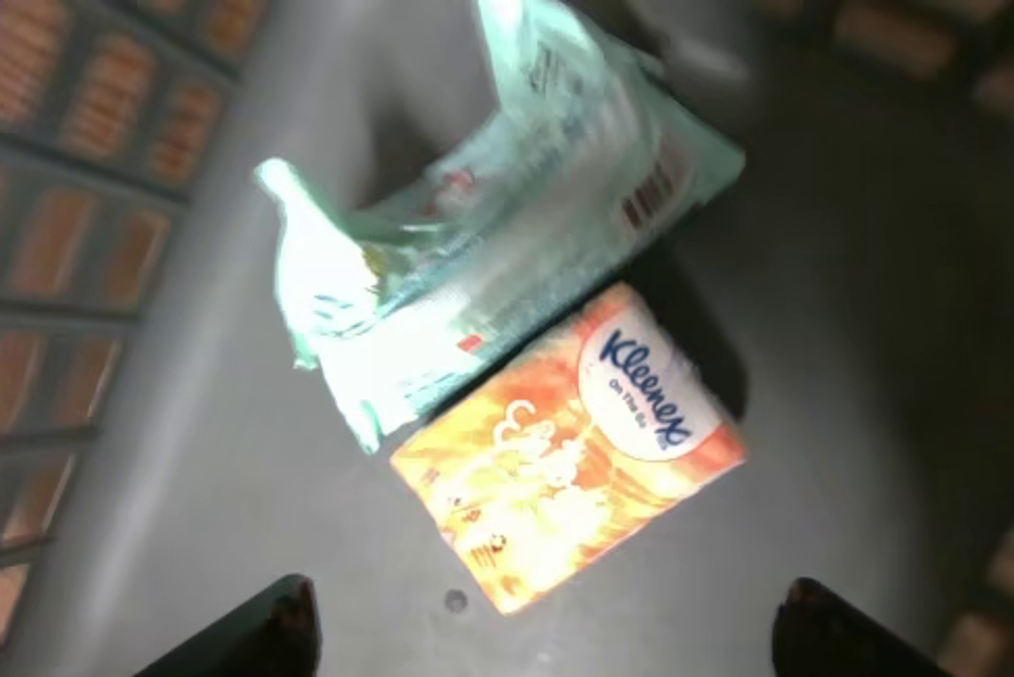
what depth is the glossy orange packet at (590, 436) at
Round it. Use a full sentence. The estimated depth of the glossy orange packet at (590, 436) from the camera is 16cm.
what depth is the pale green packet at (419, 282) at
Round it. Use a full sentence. The estimated depth of the pale green packet at (419, 282) from the camera is 15cm.
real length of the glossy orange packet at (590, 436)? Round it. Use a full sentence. From one end to the other, the glossy orange packet at (590, 436) is roughly 7cm.
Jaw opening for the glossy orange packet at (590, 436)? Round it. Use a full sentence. Side to side, the width of the glossy orange packet at (590, 436) is about 5cm.
